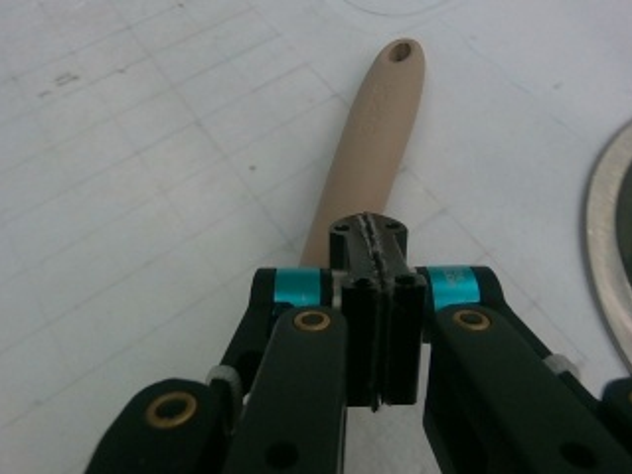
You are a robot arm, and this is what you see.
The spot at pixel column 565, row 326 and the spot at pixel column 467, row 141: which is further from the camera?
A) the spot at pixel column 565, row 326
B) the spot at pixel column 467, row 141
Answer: B)
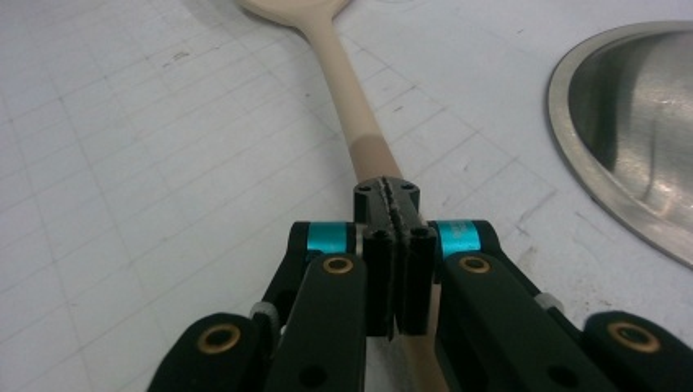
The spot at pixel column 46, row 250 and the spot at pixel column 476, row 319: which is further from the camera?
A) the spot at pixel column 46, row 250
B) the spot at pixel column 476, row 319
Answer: A)
